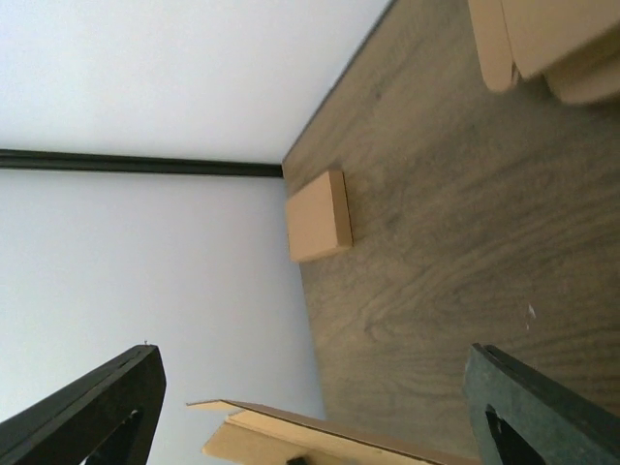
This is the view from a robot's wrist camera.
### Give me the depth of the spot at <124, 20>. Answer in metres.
0.517 metres

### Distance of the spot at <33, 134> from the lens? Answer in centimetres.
69.5 centimetres

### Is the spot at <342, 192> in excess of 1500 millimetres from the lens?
No

